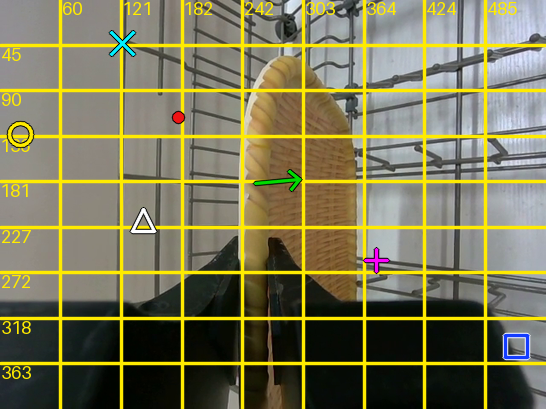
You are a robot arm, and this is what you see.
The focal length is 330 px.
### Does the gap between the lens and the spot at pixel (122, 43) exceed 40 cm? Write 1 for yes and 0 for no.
0

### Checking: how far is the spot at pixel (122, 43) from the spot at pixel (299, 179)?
About 21.5 cm

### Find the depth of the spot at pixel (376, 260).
About 37.0 cm

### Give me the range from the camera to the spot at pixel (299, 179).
About 19.1 cm

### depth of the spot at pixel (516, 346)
About 28.3 cm

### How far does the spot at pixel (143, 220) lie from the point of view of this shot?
About 31.7 cm

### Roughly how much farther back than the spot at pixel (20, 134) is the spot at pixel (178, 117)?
About 6.1 cm

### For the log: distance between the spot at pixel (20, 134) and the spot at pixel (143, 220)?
About 12.3 cm

